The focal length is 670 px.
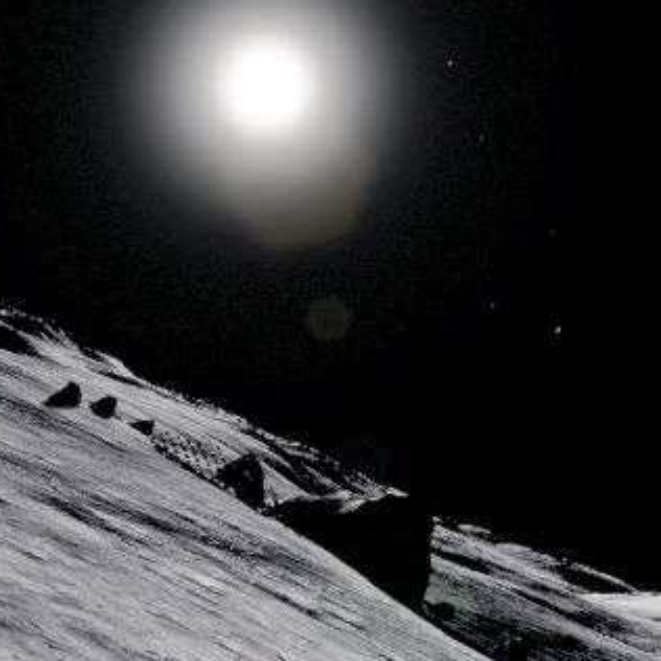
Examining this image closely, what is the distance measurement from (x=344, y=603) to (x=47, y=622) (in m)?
13.8

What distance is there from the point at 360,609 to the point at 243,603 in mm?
7232

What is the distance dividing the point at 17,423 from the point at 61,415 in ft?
28.2

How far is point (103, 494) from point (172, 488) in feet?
26.8

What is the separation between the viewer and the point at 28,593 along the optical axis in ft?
35.8

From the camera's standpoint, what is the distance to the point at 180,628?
12487mm

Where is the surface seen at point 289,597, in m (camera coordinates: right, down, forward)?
(-1.20, 8.05, 19.29)

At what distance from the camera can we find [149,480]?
29.8m

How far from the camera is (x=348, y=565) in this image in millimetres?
36470

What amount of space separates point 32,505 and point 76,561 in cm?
379

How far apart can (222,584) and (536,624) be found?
70595mm

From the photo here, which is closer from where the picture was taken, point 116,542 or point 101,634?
point 101,634

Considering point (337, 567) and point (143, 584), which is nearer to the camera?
point (143, 584)

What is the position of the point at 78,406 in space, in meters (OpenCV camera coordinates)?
(-16.71, 5.43, 44.51)

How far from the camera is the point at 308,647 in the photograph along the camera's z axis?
1505cm

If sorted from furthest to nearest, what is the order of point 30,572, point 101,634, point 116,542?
point 116,542 → point 30,572 → point 101,634

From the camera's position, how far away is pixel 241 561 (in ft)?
70.0

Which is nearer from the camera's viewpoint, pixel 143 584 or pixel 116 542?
pixel 143 584

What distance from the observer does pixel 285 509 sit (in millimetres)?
46038

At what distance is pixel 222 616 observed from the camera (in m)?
14.5

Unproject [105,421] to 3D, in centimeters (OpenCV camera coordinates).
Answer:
(-1471, 631, 4380)

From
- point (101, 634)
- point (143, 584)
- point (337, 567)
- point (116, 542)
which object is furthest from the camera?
point (337, 567)

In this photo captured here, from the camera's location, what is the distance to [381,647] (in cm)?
1807
